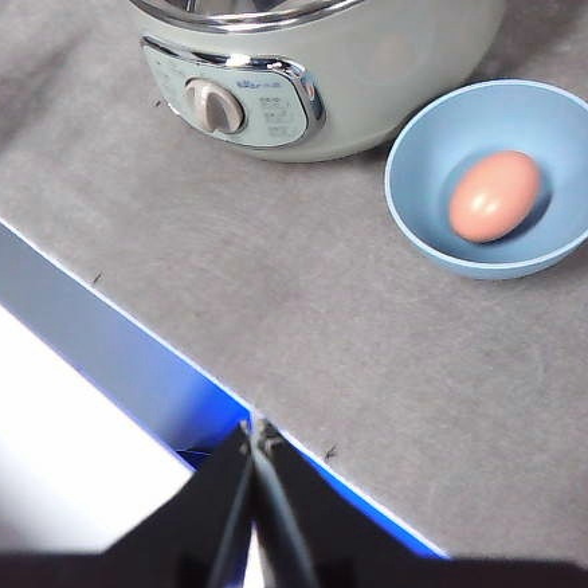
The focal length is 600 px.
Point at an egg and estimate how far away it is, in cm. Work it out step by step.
Position in the image: (494, 195)
Endpoints: (469, 170), (520, 222)
Apparent span = sqrt((520 - 469)^2 + (222 - 170)^2) = 73 px
Real span ≈ 4.2 cm
Depth = focal length * real span / apparent span = 600 * 4.2 / 73 = 34.5 cm
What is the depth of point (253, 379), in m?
0.390
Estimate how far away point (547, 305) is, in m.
0.354
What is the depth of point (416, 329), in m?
0.371
